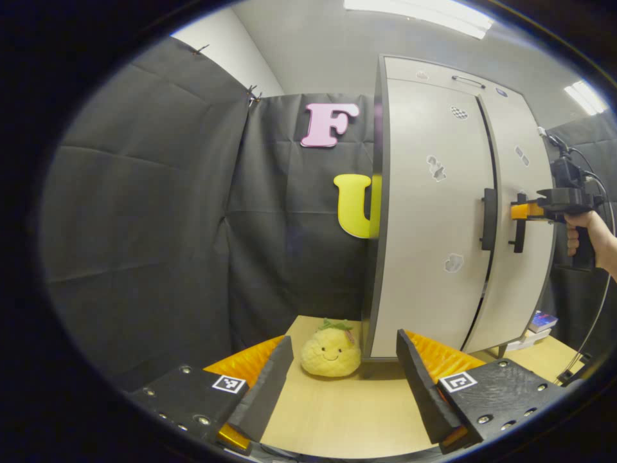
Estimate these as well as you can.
### Which is nearest the camera out of the spot at pixel 380,246 and the spot at pixel 275,342?
spot at pixel 275,342

### Guess how far the spot at pixel 502,316 is from the lens. In inches, please.
12.6

### What distance separates the spot at pixel 464,161 from the camera? In inches, please.
13.5

### Estimate the camera's range to the spot at pixel 410,265. In inches, please.
15.5

### Need the closer of the spot at pixel 281,230 and the spot at pixel 201,324 to the camera.
spot at pixel 201,324

### Checking: how far is the spot at pixel 281,230 from the spot at pixel 502,316? In inches, please.
38.0

